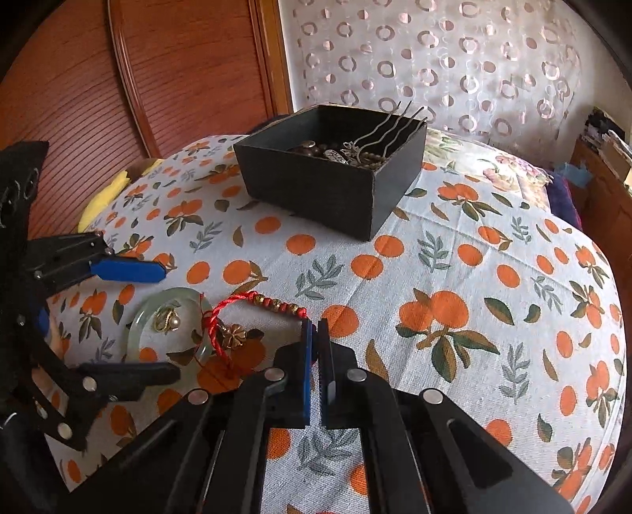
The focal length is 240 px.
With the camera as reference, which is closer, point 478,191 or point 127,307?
point 127,307

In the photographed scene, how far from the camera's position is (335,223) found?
0.17 meters

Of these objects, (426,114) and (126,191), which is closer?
(126,191)

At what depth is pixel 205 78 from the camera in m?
0.70

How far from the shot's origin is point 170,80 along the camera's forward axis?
580mm

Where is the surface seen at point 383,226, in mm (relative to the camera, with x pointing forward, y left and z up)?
(177, -51, 30)

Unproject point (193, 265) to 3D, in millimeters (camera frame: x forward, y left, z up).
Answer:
(172, 94, 1)

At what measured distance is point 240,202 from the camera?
0.22 metres

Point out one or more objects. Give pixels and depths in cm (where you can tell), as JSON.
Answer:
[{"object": "box", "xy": [316, 190], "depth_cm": 15.9}, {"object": "wooden headboard", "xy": [158, 79]}]

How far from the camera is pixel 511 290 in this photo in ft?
0.42

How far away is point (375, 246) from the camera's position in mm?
165

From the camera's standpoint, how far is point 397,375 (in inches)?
4.29

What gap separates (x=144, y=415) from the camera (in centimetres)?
9.9

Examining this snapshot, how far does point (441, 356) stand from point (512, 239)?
0.13 meters

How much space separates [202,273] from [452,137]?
120.8 cm

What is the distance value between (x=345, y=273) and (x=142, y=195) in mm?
311

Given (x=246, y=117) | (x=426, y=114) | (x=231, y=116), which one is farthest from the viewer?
(x=426, y=114)

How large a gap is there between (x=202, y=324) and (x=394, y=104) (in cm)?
204.6
